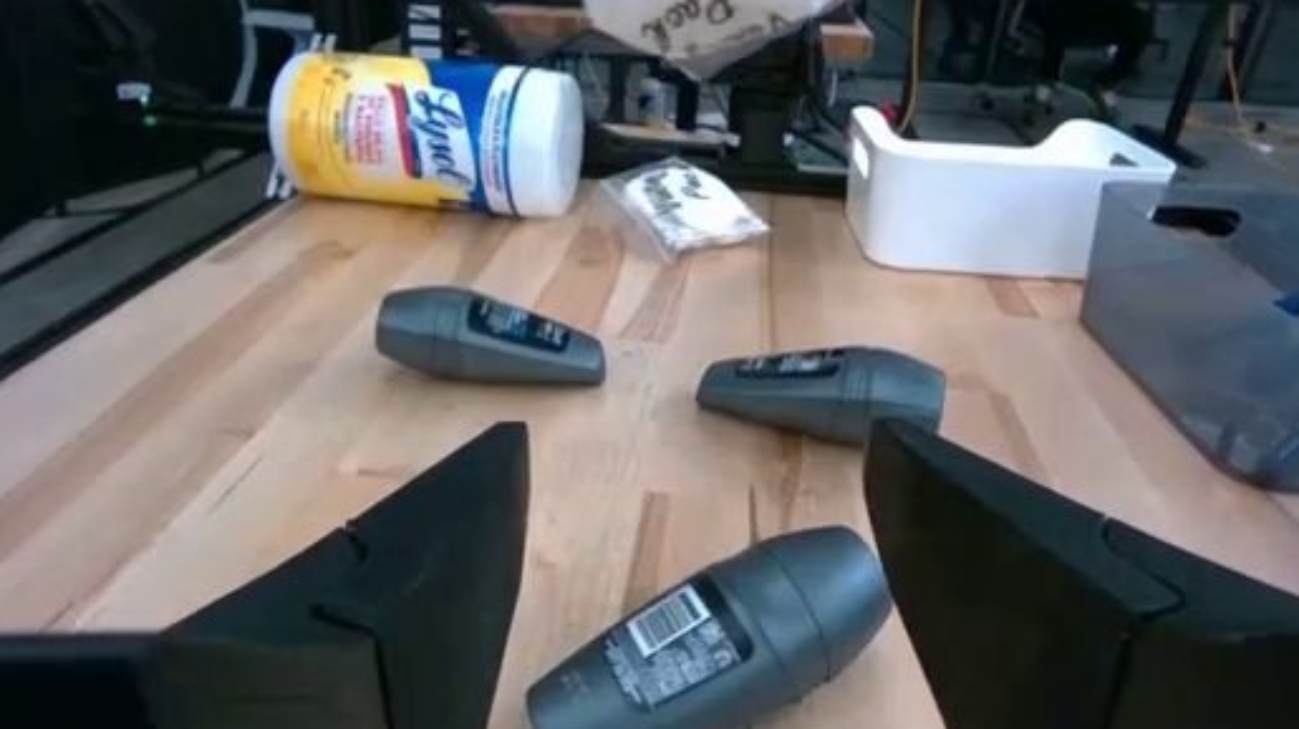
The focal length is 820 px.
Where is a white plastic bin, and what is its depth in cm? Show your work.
Position in the image: (969, 208)
Edges: (1005, 273), (1012, 147)
Apparent size = √((1012 − 1005)² + (273 − 147)²) = 126 px
Physical size ≈ 8.4 cm
Distance = focal length × physical size ÷ apparent size = 820 × 8.4 ÷ 126 = 54.7 cm
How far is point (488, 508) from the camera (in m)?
0.084
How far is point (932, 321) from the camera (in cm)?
49.3
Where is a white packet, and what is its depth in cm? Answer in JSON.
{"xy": [682, 213], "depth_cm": 56.5}
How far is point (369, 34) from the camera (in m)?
0.693
